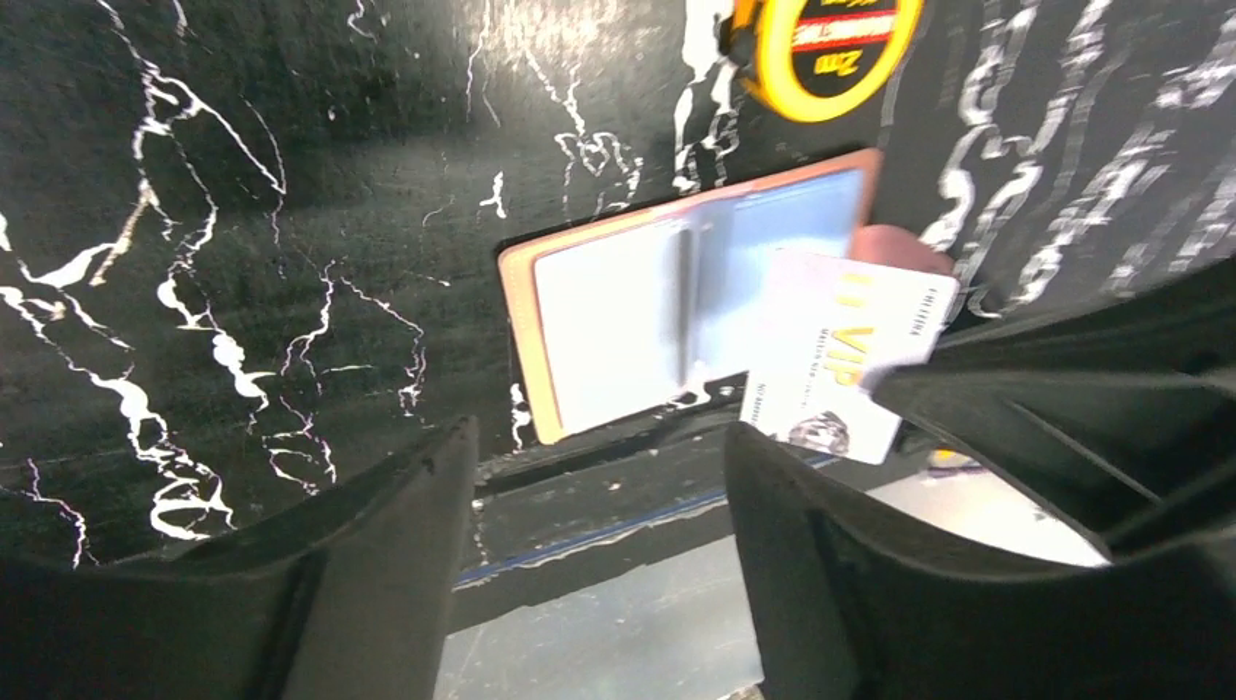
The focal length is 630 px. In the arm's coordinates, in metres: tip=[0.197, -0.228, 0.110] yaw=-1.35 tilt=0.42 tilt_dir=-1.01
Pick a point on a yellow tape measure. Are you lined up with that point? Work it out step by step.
Yellow tape measure: pixel (816, 50)
Going straight down, the gripper lands at: (491, 235)
Gap right in the picture ≈ 0.102 m
Gap up in the picture ≈ 0.054 m
Picture right, in the arm's axes = (cos(yaw), sin(yaw)) = (cos(-1.35), sin(-1.35)) = (0.219, -0.976)
Picture up, in the arm's axes = (-sin(yaw), cos(yaw)) = (0.976, 0.219)
Move = gap right × picture right + gap up × picture up = 0.102 × (0.219, -0.976) + 0.054 × (0.976, 0.219) = (0.075, -0.088) m
Goal = tip + move = (0.197, -0.228) + (0.075, -0.088) = (0.272, -0.316) m
Length of the move = √(0.075² + (-0.088)²) = 0.116 m
Lined up (within 0.02 m)? 0.116 ≥ 0.02, so no
